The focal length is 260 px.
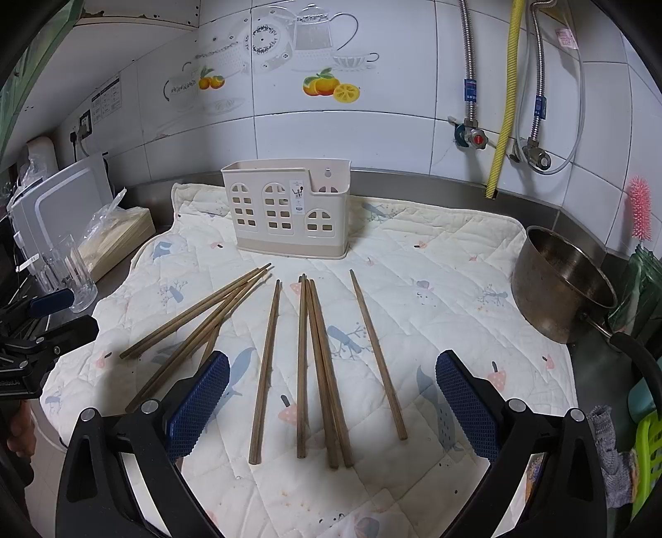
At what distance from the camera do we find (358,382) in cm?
22.6

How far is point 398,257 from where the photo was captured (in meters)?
0.395

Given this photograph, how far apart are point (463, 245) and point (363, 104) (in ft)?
1.001

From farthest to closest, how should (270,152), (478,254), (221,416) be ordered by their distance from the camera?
(270,152)
(478,254)
(221,416)

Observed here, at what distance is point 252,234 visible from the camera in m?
0.396

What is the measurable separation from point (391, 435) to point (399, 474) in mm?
36

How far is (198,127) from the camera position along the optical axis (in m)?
0.414

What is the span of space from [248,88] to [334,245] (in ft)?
1.140

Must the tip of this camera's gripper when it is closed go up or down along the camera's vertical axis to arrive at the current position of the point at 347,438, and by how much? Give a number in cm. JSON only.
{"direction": "down", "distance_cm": 9.3}

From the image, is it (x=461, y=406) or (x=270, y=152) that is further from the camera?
(x=270, y=152)

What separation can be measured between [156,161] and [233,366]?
56.0 cm

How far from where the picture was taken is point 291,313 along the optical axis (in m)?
0.300

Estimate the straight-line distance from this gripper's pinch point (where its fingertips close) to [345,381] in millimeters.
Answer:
115

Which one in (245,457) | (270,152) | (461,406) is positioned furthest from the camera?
(270,152)

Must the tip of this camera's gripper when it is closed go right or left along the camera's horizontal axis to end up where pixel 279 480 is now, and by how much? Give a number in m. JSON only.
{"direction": "left", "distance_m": 0.041}

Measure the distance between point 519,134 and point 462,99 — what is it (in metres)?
0.120

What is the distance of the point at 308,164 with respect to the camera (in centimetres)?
36.2

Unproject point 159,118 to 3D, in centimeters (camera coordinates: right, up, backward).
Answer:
(-39.6, 37.8, -39.9)

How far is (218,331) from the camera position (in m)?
0.278

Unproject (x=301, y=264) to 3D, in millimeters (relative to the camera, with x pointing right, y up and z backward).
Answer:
(-44, 25, -382)

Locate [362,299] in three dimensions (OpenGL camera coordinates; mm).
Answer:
(40, -23, -316)

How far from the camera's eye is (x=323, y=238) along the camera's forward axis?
37.3 centimetres

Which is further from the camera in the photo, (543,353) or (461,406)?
(543,353)

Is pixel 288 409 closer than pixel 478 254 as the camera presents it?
Yes

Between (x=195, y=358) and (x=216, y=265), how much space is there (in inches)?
7.25

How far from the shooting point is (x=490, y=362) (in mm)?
230

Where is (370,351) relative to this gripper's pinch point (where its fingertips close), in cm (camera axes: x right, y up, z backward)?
(4.1, -3.6, -12.5)
